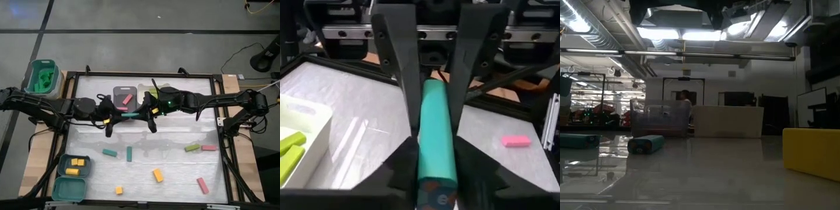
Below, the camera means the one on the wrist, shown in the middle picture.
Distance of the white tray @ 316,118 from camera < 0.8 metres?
yes

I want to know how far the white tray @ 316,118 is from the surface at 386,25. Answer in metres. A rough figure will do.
0.34 metres

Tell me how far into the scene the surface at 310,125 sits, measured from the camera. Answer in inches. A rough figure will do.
17 inches

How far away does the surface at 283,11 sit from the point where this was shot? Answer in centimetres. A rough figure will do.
175 centimetres

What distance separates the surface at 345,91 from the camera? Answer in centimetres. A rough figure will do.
59 centimetres

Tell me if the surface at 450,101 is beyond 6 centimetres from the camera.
yes

